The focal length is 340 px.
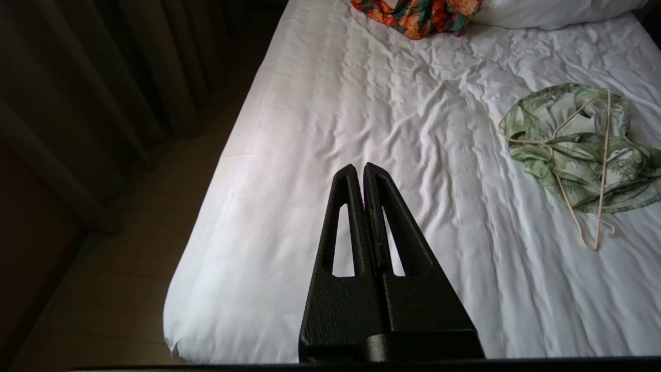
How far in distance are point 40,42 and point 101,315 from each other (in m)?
0.818

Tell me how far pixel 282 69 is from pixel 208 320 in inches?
24.91

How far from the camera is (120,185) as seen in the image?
4.342 feet

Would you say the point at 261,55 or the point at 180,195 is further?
the point at 261,55

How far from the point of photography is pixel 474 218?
626 millimetres

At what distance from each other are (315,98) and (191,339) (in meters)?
0.570

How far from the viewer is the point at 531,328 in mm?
512

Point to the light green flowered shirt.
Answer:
(572, 145)

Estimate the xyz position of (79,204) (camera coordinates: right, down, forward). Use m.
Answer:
(-0.896, 0.050, 1.173)

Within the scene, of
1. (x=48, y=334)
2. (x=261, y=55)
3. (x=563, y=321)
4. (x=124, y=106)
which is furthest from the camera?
(x=261, y=55)

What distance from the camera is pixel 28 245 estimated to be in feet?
3.562

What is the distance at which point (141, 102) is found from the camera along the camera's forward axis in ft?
3.886

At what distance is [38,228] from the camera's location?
1.112 meters

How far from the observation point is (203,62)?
156.1 cm

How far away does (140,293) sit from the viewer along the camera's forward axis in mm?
1122

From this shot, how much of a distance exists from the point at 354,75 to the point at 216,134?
850 mm

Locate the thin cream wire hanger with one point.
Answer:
(602, 170)

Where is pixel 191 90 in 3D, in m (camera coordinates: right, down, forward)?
(-0.625, -0.452, 1.489)

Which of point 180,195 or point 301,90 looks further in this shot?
point 180,195
